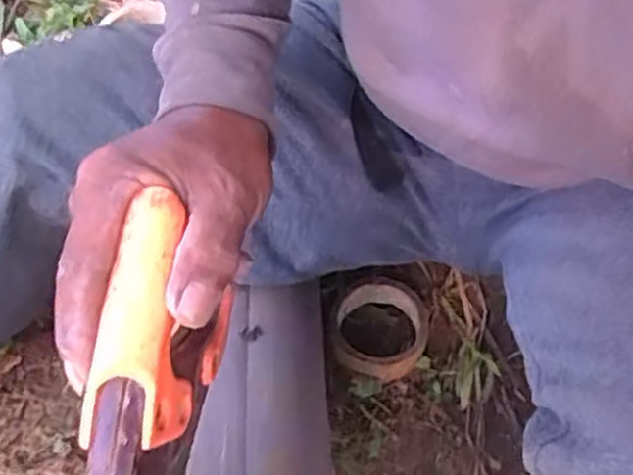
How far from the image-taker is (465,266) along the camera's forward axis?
515 mm

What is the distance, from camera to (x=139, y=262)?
31.3 cm

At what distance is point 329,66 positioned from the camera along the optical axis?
19.68 inches

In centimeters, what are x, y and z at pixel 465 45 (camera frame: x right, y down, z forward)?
(5.6, -7.2, 26.6)

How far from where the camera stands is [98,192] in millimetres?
317

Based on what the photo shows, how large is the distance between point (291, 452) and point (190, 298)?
0.673ft

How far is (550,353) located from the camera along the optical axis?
0.259 meters

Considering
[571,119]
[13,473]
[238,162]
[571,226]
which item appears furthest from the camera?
[13,473]

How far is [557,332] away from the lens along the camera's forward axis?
0.259 metres

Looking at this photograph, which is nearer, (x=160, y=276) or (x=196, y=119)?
(x=160, y=276)

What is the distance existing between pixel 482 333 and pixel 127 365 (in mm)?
391

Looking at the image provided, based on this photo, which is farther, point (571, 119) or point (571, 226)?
point (571, 226)

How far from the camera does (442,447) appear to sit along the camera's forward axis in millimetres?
584

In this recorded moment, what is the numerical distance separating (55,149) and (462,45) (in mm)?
320

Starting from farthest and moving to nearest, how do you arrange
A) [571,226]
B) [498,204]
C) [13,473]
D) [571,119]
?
[13,473], [498,204], [571,226], [571,119]

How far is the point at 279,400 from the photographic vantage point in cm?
49.3

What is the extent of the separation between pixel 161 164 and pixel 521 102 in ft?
0.513

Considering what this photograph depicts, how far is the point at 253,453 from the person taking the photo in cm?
46.6

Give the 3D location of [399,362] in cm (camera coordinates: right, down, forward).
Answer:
(6.9, 10.2, 60.0)

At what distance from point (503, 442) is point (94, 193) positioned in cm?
39.9

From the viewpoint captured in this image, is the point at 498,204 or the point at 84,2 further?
the point at 84,2

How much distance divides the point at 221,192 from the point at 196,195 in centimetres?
1.1

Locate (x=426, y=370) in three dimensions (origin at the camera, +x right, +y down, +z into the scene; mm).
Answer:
(93, 111, 610)
